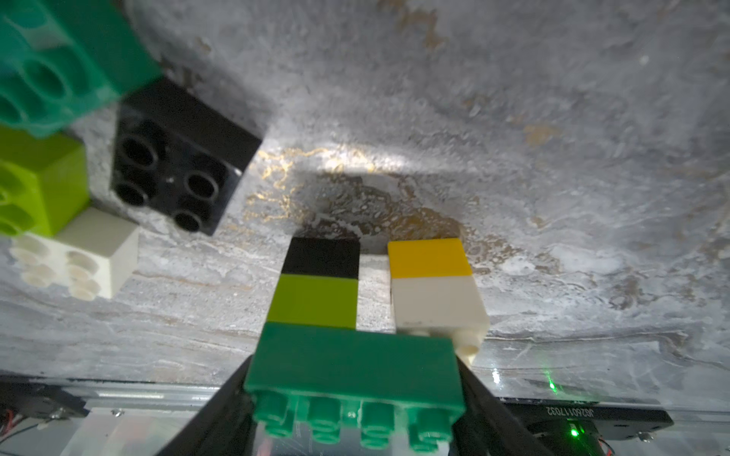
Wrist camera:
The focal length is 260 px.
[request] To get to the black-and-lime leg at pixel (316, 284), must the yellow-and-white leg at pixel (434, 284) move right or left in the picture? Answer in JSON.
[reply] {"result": "left"}
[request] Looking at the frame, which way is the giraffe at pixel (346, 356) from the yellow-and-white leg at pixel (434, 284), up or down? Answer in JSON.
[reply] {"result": "down"}
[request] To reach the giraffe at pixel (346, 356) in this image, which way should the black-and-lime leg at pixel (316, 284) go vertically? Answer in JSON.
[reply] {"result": "down"}
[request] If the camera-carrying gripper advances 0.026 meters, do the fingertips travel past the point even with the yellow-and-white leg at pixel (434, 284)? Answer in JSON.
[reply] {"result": true}
